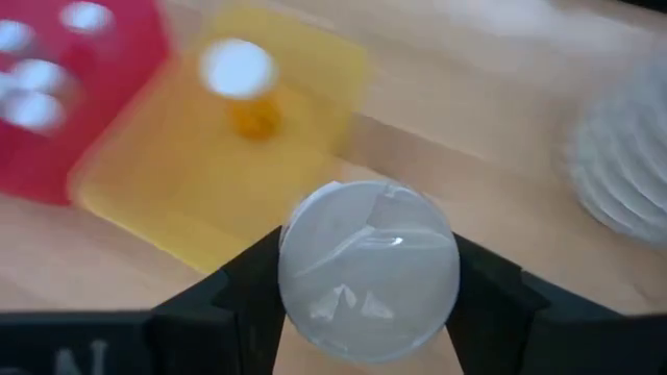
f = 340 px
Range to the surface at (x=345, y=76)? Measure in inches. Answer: Approximately 9.9 in.
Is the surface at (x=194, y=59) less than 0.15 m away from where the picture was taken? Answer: no
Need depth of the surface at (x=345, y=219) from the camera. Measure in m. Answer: It's roughly 0.083 m from the lens.
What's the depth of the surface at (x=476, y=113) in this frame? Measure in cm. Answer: About 30.6 cm.
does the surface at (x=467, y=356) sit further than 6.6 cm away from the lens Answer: yes
